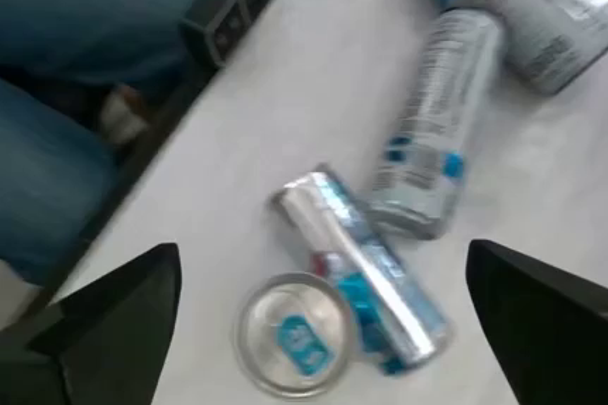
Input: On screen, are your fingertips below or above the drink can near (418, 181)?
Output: Below.
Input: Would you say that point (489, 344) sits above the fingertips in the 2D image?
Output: No.
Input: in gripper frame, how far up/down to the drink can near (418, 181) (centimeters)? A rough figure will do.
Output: 4 centimetres down.
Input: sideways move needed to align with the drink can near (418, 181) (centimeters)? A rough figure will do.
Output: 8 centimetres to the right.
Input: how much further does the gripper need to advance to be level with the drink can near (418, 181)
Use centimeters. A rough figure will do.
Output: 18 centimetres.
